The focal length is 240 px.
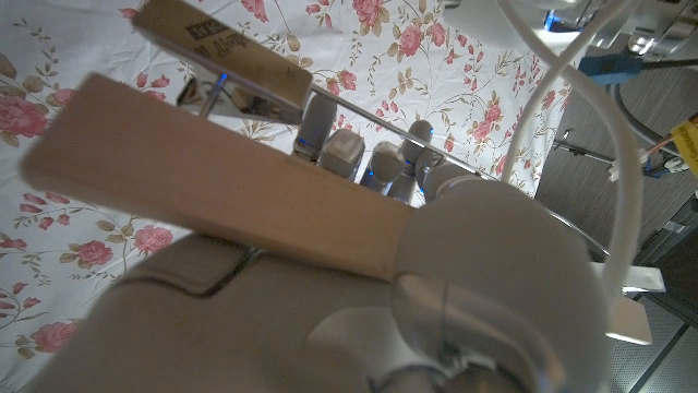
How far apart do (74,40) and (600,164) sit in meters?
2.180

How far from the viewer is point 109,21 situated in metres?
0.301

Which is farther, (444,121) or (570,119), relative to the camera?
(570,119)

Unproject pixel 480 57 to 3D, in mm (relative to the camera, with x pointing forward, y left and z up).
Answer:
(554, -289, 311)

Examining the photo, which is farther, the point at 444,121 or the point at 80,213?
the point at 444,121

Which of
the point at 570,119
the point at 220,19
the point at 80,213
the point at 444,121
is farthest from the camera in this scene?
the point at 570,119

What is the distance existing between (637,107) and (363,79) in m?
1.690

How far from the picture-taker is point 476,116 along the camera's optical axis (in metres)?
0.632

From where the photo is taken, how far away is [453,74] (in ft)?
1.786

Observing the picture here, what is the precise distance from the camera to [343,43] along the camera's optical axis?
420 mm

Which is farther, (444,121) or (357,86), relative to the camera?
(444,121)

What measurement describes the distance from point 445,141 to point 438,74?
0.158 metres

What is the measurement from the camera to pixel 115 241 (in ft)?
1.415

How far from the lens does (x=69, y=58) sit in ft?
0.993

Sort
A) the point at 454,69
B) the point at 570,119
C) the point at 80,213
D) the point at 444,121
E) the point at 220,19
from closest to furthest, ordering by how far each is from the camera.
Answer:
the point at 220,19
the point at 80,213
the point at 454,69
the point at 444,121
the point at 570,119

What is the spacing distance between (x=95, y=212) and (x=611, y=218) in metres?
2.322

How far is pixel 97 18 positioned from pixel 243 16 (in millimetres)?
167

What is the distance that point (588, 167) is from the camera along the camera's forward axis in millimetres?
1512

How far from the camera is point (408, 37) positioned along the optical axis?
1.521ft

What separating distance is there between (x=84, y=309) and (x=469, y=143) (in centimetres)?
93.1

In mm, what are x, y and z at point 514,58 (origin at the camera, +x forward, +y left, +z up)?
(601, -398, 336)

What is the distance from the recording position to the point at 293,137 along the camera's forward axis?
46.4cm

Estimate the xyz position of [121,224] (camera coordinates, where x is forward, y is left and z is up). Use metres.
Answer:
(0.422, 0.403, -0.031)
